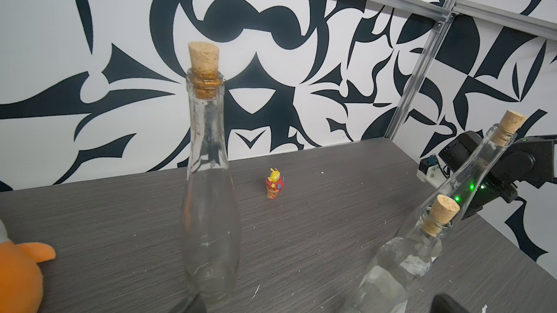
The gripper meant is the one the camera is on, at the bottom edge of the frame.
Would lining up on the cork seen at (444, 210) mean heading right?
yes

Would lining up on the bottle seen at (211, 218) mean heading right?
no

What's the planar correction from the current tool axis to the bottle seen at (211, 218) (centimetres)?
11.3 to the left / 7.3 down

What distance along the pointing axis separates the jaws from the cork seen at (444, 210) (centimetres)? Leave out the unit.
12.4

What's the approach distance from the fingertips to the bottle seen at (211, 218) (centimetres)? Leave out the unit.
15.3

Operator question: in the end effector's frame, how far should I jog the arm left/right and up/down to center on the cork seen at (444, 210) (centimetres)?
12.5 to the right / 4.2 down

